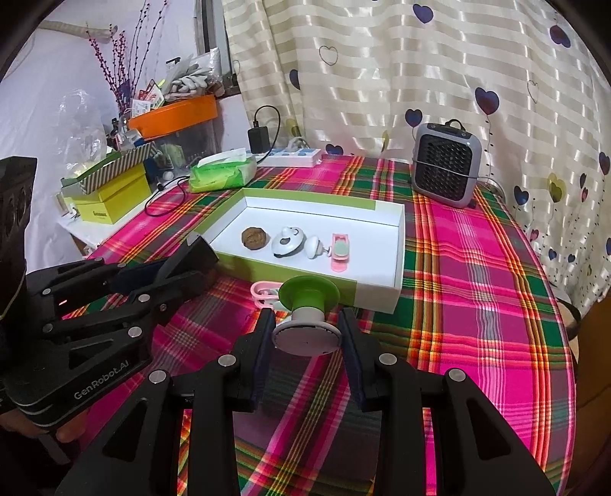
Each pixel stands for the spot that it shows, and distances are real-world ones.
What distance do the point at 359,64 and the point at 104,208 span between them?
2.169 feet

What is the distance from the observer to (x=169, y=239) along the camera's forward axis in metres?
0.327

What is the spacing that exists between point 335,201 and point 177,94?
1.683 ft

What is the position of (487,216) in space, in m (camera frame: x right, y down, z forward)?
(0.323, -0.070, 0.318)

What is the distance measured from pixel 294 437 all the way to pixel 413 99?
1.914 ft

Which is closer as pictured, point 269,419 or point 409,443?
point 409,443

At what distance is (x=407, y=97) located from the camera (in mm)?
384

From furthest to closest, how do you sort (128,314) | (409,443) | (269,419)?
1. (269,419)
2. (128,314)
3. (409,443)

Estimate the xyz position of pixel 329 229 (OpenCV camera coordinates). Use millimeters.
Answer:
(33, -35, 304)

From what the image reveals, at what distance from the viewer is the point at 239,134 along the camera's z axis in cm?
64.0

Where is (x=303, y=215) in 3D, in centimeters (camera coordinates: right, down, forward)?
(-0.1, -5.8, 33.4)

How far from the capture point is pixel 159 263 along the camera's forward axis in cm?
14.1

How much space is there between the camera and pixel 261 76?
463 mm

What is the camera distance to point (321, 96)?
18.02 inches

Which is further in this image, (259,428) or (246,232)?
(246,232)

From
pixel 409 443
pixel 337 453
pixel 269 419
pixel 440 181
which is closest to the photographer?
pixel 409 443

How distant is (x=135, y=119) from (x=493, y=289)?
0.886 metres

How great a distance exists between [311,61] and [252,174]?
302 mm

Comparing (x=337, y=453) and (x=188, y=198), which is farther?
(x=188, y=198)

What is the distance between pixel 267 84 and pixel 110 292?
584 millimetres

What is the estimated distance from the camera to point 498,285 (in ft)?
0.671

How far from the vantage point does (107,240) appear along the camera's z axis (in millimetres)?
356

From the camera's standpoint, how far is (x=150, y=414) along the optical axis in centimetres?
4.6
